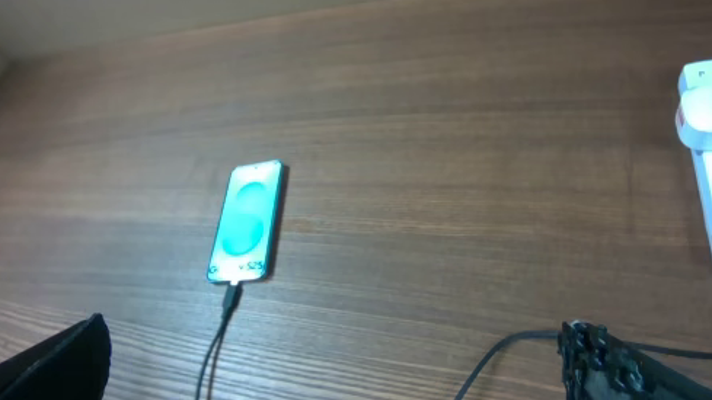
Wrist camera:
> distance from fingertips to the phone near (243, 245)? Give it in m. Tell me briefly.
Distance from the fingertips to the phone near (243, 245): 0.414 meters.
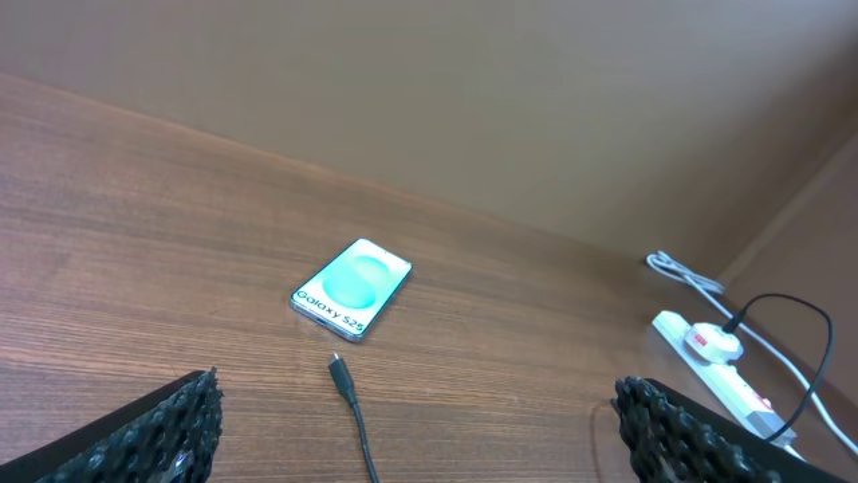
> distance from fingertips to the phone? Give it in m. Tell me briefly.
Distance from the fingertips to the phone: 0.301 meters.
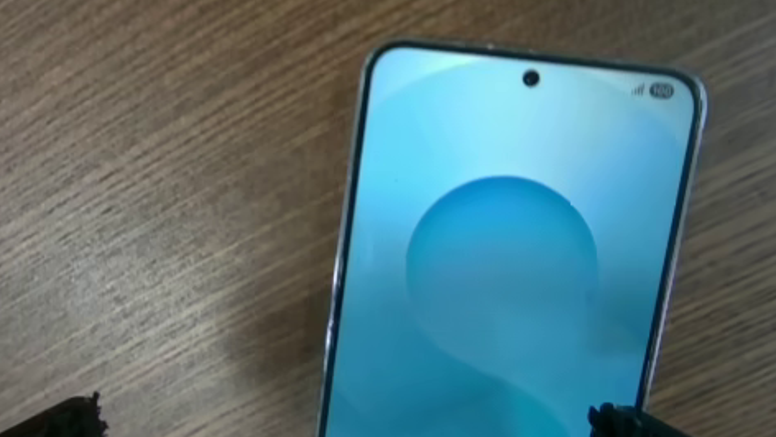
> distance from fingertips to the phone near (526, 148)? Give it in m. Tell me briefly.
Distance from the fingertips to the phone: 0.065 meters.
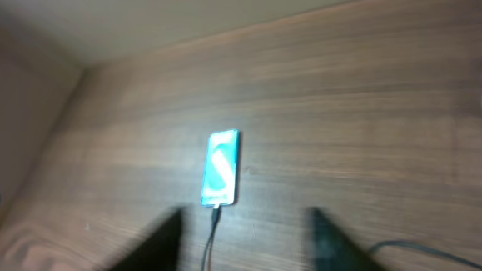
> distance from fingertips to the phone near (220, 183)? Give it in m. Tell me briefly.
Distance from the fingertips to the phone near (220, 183): 0.416 meters.
